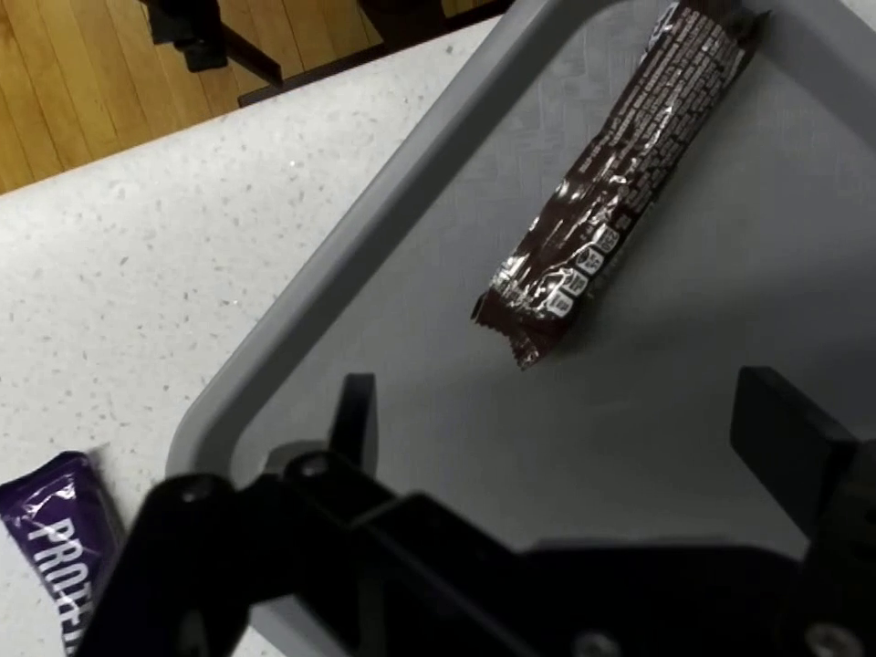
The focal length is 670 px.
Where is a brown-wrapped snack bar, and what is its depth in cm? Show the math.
Position in the image: (616, 186)
Edge pixels: (584, 150), (656, 199)
Apparent size = sqrt((656 - 584)^2 + (199 - 150)^2) = 87 px
Real size ≈ 2.8 cm
Distance from the camera = focal length * real size / apparent size = 670 * 2.8 / 87 = 21.6 cm
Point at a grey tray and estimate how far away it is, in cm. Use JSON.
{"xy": [379, 238], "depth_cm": 24.3}
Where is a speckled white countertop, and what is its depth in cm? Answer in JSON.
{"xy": [69, 328], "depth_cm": 27.6}
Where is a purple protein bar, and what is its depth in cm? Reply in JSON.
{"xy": [58, 539], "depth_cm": 26.9}
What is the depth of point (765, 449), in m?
0.143
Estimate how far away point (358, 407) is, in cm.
13.9
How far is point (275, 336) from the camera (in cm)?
24.6
